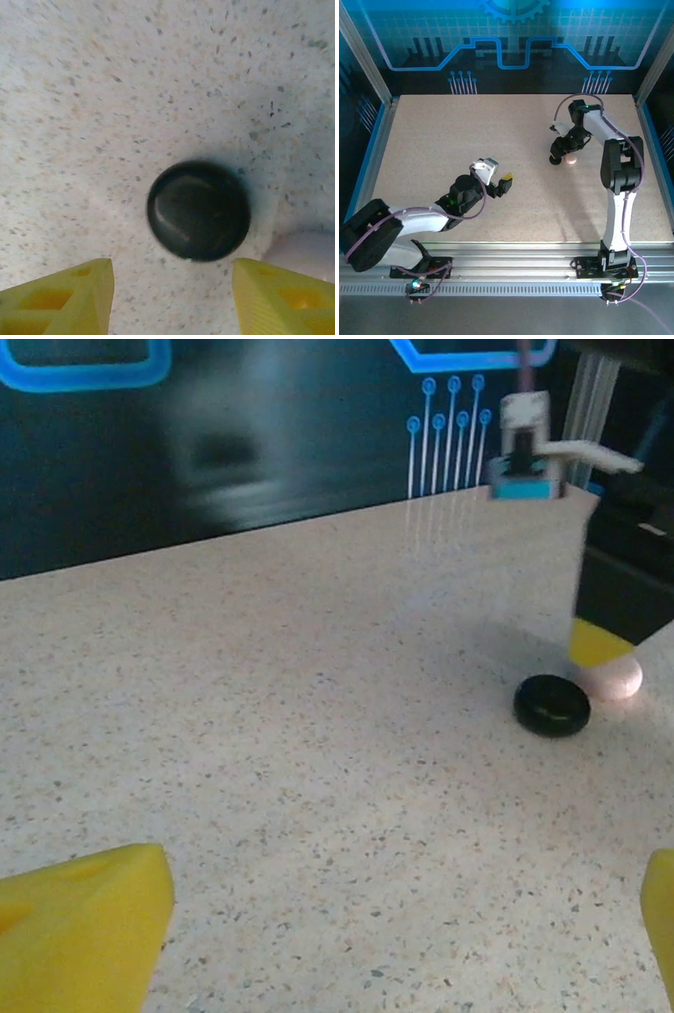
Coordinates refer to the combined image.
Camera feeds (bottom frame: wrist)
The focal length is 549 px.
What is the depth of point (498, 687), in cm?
38.6
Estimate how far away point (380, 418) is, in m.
0.597
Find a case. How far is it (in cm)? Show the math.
Position in the image: (551, 706)
Endpoints: (513, 706), (590, 706)
Span in the image = 590 - 513 = 77 px
Actual span: about 4.9 cm
Distance from the camera = focal length * actual span / span in the image = 549 * 4.9 / 77 = 34.9 cm
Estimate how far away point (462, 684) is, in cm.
38.6
